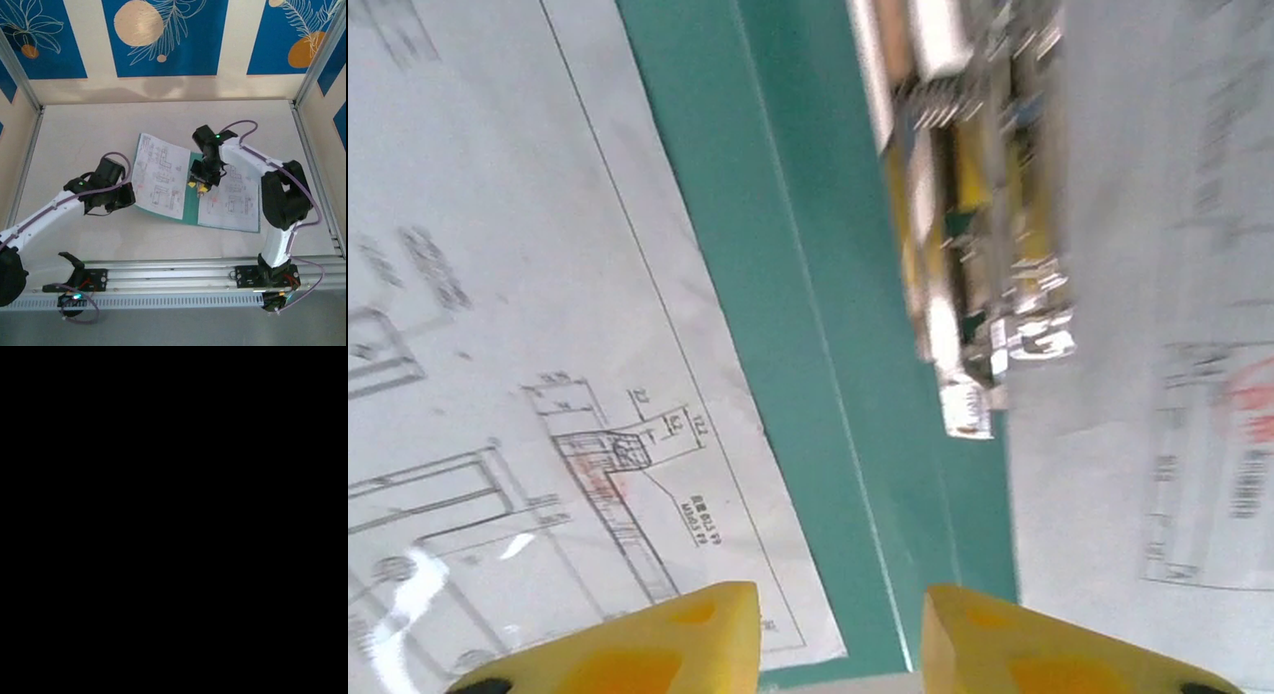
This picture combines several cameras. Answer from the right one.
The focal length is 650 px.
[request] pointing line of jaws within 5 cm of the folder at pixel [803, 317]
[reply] Yes.
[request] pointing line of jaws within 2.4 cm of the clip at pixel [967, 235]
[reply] No.
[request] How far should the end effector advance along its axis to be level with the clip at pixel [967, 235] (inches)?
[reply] ~1.8 in.
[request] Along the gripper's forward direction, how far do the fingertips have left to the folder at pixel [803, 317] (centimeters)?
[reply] ~5.8 cm.
